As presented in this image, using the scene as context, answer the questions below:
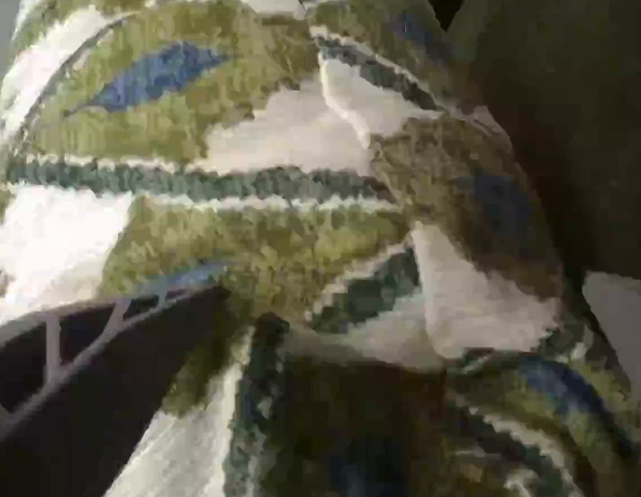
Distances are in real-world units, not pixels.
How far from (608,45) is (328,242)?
21.1 centimetres

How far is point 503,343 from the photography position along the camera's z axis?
150 millimetres

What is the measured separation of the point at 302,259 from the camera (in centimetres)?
15.1

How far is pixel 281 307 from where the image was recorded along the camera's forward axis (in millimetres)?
150

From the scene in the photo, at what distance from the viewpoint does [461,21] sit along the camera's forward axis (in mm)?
558

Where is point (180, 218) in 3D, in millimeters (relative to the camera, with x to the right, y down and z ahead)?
(-39, -7, 157)

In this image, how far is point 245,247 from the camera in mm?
152

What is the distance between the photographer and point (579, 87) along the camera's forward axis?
0.267 metres

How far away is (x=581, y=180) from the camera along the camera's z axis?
24.4 cm

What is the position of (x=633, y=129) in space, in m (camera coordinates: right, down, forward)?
(0.143, -0.050, 0.227)

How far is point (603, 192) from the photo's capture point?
23.1 centimetres

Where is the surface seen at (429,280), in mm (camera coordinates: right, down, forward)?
(29, 10, 150)

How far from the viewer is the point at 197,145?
0.164m
